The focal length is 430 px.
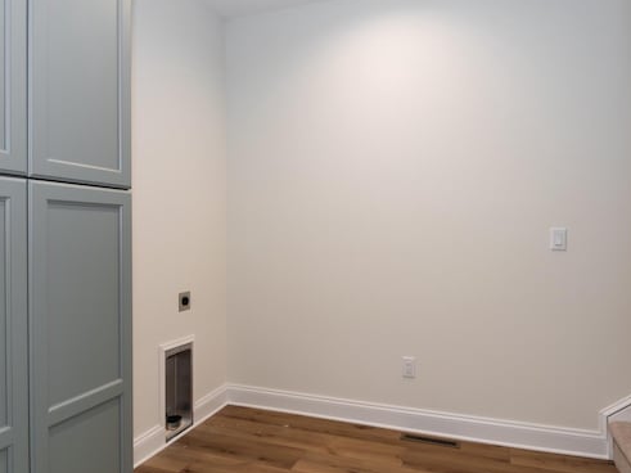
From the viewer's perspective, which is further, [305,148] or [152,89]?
[305,148]

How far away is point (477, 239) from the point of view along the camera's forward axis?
2509 mm

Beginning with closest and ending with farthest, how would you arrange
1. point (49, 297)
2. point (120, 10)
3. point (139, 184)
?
point (49, 297)
point (120, 10)
point (139, 184)

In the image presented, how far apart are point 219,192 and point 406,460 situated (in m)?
2.01

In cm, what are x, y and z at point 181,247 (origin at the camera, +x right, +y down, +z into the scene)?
(-81, 7, 258)

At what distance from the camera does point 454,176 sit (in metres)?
2.54

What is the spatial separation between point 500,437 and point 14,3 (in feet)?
9.47

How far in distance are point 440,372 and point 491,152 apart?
133 cm

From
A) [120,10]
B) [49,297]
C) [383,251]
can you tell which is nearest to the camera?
[49,297]

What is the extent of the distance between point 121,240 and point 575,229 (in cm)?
226

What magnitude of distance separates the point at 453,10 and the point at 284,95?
1.15m

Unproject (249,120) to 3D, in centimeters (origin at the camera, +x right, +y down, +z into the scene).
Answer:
(-46, -82, 299)

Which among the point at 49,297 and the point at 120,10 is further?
the point at 120,10

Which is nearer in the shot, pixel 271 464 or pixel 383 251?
pixel 271 464

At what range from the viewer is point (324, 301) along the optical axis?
2833 millimetres

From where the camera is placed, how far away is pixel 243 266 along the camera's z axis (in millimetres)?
3024

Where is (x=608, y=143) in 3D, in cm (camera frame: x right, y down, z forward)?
(155, -49, 228)

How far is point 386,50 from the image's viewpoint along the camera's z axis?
2.65 meters

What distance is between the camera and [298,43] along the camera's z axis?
9.34 ft

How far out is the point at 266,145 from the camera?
2.95 meters

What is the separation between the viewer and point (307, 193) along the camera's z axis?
2.85m

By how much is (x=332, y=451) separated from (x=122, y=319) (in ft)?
4.84

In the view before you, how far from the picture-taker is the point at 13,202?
43.6 inches
